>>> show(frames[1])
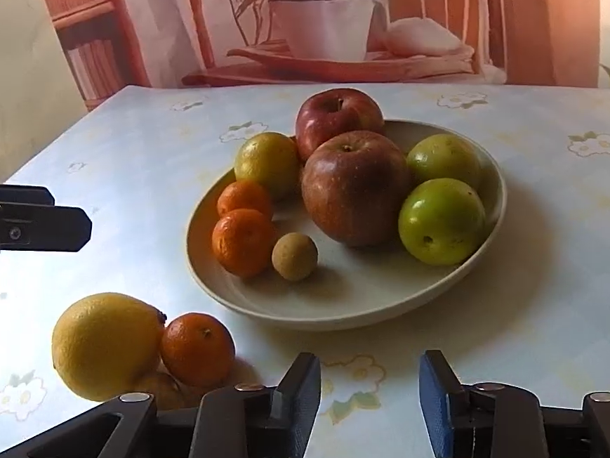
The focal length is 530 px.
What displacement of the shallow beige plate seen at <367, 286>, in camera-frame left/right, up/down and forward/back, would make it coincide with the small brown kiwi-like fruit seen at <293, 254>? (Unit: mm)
39 to the left; 17 up; 3 back
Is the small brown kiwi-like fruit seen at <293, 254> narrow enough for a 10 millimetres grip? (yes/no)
no
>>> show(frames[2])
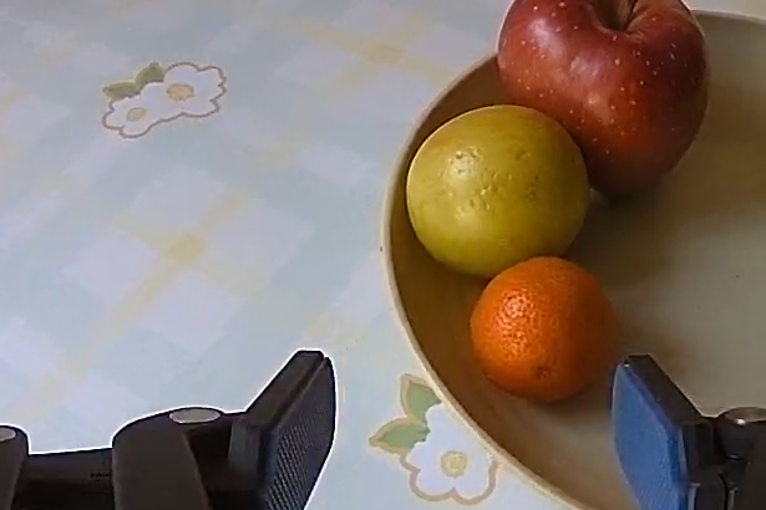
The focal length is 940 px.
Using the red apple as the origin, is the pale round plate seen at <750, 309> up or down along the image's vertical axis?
down
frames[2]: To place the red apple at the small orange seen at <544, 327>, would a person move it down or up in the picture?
down
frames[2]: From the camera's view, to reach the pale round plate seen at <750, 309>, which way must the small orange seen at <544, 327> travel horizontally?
right
